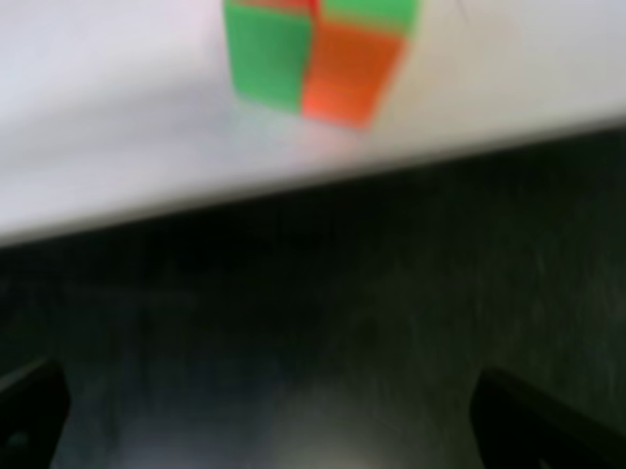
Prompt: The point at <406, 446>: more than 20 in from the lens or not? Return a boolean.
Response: false

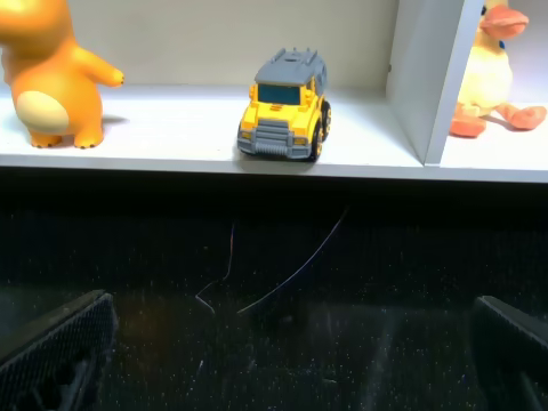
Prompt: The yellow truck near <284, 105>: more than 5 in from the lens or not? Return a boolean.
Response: true

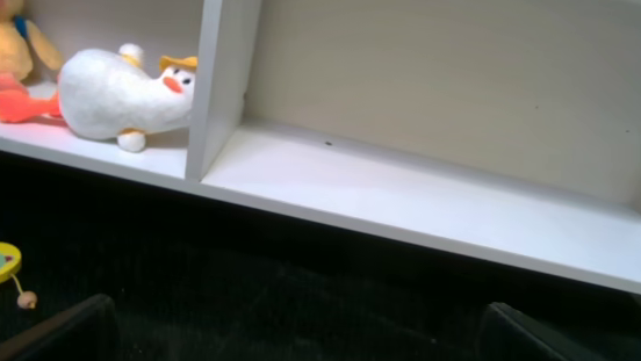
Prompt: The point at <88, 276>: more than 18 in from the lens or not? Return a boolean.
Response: false

